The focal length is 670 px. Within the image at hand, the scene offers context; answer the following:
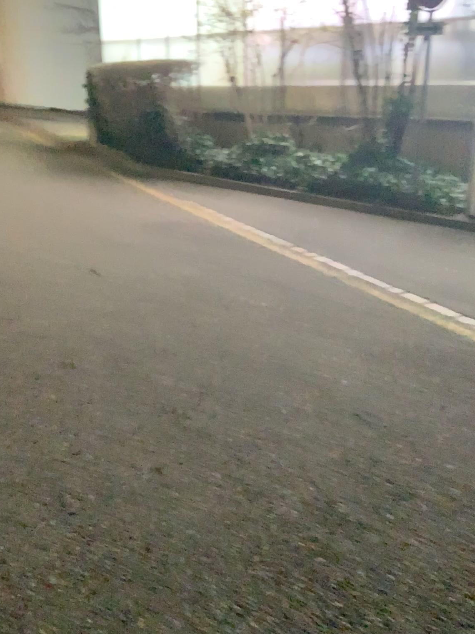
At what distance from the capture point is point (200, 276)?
16.2 ft

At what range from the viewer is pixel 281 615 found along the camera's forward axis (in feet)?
6.26

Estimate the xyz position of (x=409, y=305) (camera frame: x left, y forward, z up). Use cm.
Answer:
(-119, 459, 8)

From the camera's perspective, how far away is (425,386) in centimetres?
341

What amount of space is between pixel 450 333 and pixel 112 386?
213 cm

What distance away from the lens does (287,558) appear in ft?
7.02

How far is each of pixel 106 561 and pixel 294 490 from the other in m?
0.75

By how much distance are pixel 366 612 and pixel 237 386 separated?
4.97 ft

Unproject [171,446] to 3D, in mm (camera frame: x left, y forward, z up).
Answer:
(272, 2772, -535)

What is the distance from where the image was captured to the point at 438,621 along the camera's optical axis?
1906mm

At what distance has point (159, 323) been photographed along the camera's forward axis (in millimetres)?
4068

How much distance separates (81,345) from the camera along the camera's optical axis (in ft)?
12.2

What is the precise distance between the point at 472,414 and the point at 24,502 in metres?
2.02

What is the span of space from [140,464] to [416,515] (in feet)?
3.48

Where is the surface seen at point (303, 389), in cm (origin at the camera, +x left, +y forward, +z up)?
(-33, 331, -36)

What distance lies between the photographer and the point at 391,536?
2260mm

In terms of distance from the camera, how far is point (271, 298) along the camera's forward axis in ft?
15.0

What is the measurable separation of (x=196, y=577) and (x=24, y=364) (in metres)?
1.82
